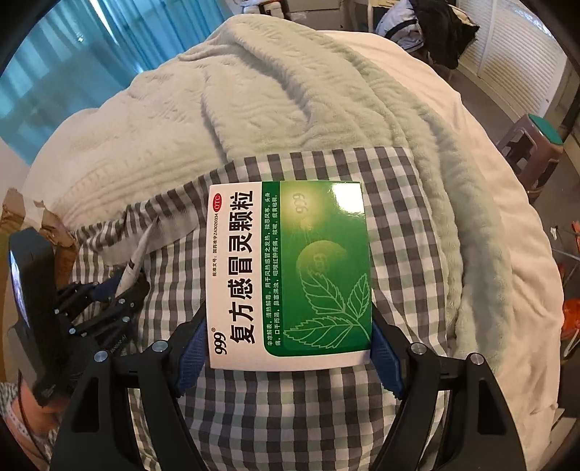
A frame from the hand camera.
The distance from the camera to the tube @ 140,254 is 0.185 m.
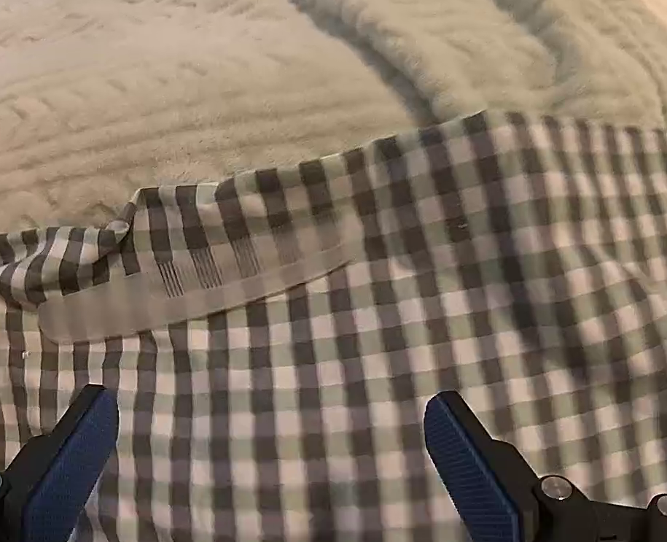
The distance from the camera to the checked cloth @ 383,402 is 0.167 m.
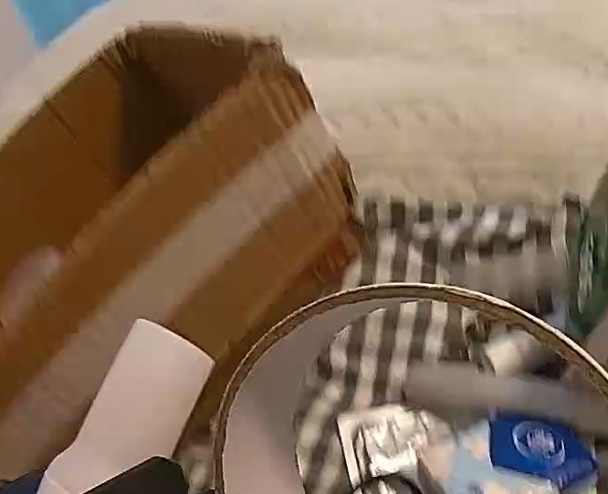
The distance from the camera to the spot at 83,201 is 0.445 m.
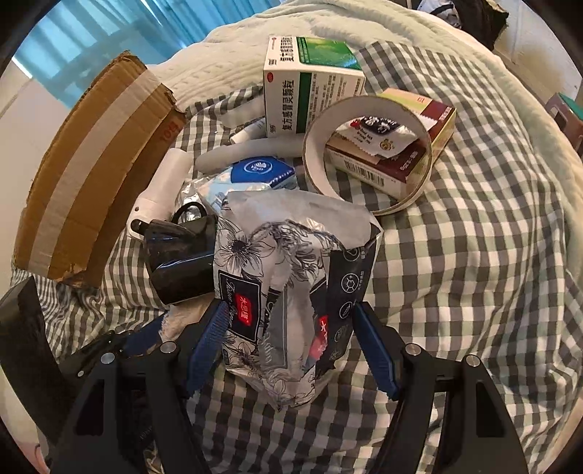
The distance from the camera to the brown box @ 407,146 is 0.126 m.
